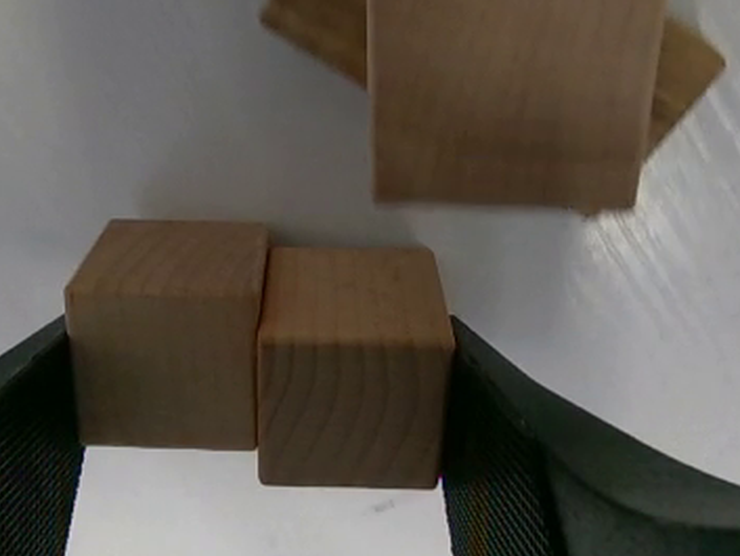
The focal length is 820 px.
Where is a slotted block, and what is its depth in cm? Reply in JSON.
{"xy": [516, 22], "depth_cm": 8.5}
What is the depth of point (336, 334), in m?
0.121
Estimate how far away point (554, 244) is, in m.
0.141
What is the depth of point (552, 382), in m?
0.155
